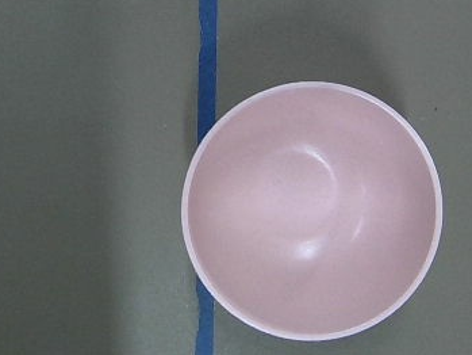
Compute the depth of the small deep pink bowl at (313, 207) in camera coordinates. roughly 13.6 inches
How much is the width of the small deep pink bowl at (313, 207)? roughly 4.9 inches
